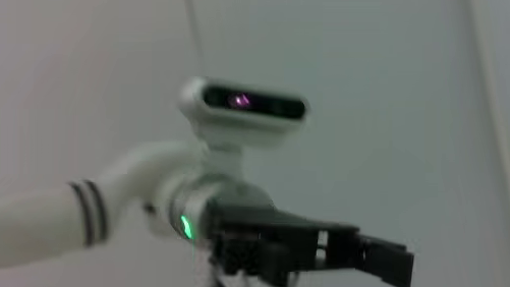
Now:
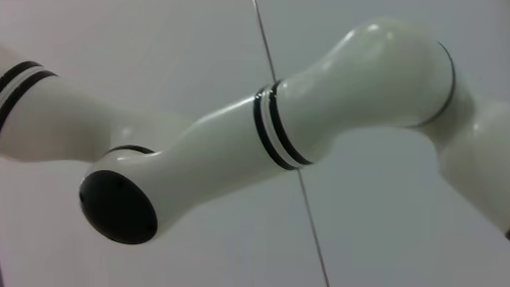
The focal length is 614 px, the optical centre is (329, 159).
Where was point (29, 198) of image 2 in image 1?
out of view
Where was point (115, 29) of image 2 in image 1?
out of view
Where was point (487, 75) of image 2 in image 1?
[425, 50]
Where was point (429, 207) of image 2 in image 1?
[356, 185]
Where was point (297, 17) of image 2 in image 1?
out of view
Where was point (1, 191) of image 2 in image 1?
out of view
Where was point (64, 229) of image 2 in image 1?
out of view
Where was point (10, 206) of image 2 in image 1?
out of view
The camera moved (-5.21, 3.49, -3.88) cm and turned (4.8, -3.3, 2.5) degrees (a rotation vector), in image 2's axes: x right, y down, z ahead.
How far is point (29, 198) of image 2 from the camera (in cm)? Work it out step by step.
Match in image 1: out of view, so can't triangulate
Estimated depth ≈ 77.6 cm
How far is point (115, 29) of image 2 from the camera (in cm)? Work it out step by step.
Match in image 1: out of view, so can't triangulate
Estimated depth ≈ 82.5 cm
